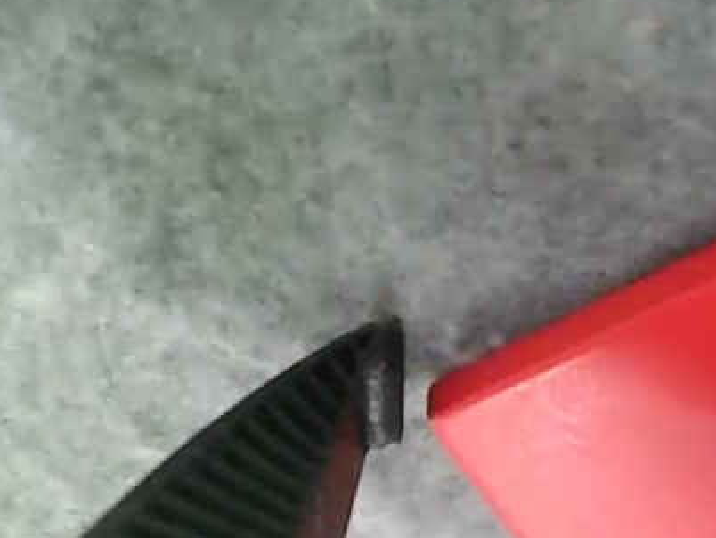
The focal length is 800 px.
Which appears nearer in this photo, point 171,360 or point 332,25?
point 332,25

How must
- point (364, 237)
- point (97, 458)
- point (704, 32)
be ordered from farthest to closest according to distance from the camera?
point (97, 458), point (364, 237), point (704, 32)

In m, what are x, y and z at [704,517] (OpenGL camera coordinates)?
(0.048, -0.035, -0.109)

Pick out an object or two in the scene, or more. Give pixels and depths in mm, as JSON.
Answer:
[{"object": "red triangle", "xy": [667, 376], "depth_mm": 99}]

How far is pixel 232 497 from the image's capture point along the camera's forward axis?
0.305 ft

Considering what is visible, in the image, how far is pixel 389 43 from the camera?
0.312ft

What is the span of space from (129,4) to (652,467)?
89 mm

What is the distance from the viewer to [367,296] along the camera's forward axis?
114 mm

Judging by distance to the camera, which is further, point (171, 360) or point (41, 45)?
point (171, 360)

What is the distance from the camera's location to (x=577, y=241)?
0.342ft

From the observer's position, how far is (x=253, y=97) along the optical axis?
10.1 centimetres

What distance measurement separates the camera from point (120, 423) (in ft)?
0.432

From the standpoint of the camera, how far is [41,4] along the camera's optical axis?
0.328 ft

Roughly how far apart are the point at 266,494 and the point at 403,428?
35 mm

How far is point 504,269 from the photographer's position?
10.8 centimetres

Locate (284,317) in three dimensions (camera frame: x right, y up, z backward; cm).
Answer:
(-1.0, -0.7, -11.7)

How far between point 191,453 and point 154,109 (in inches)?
1.67
